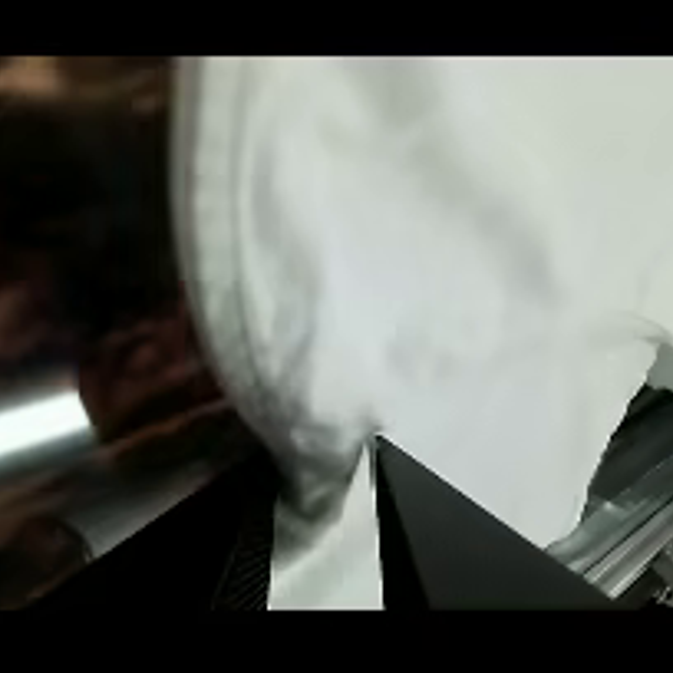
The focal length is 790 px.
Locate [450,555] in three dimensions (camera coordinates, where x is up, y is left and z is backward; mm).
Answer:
(-34, -17, -121)

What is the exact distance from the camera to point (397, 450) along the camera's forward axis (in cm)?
15.8

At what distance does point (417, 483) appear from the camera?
0.14 metres

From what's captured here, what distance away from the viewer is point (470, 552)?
0.12 meters

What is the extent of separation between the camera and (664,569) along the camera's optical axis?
596mm

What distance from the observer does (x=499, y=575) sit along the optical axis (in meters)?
0.11

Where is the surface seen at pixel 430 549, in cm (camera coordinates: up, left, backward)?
(-3.3, -1.5, -12.3)

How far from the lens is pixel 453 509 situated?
132mm

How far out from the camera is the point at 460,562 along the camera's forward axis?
0.390ft

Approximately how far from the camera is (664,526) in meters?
0.58

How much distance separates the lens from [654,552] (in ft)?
1.91

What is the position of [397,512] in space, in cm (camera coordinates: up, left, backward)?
(-3.0, -1.0, -13.5)
